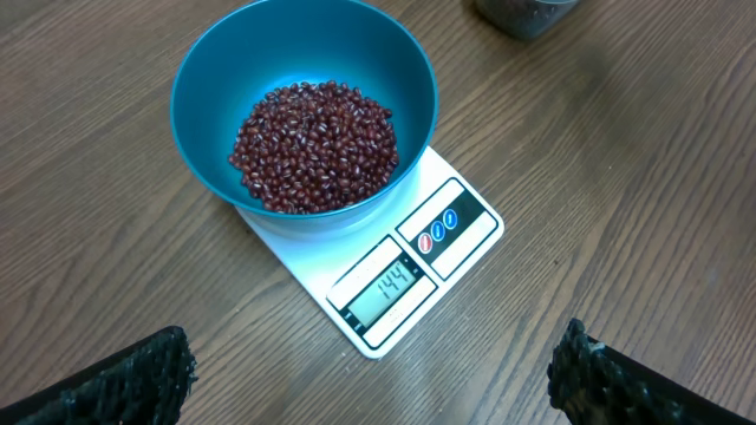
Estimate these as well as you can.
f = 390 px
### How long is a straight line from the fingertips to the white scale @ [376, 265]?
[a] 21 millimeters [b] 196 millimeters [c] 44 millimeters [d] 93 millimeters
b

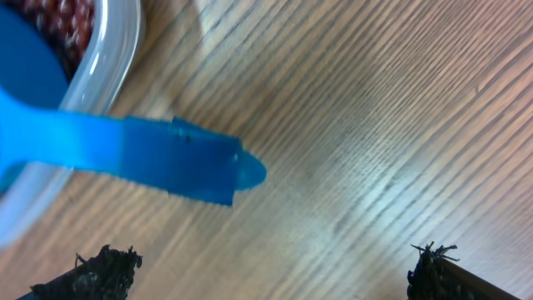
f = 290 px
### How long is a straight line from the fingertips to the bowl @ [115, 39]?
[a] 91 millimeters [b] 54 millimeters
a

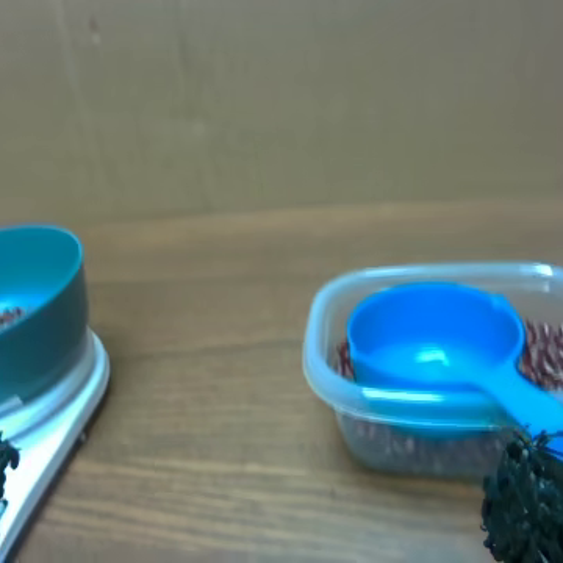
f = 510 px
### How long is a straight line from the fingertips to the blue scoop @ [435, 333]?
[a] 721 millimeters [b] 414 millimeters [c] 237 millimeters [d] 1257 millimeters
c

